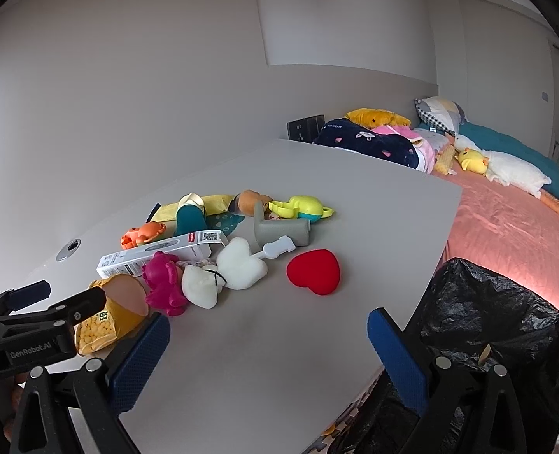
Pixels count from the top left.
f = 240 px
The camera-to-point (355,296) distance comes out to 197 mm.
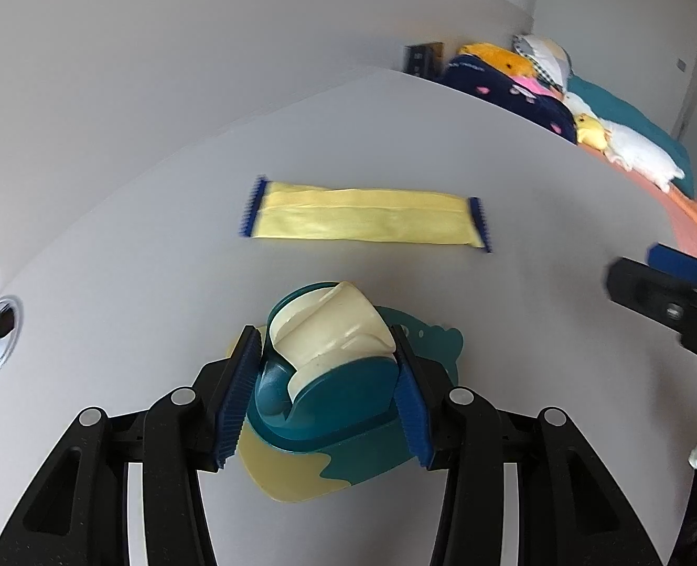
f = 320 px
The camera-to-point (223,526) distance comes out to 94 mm.
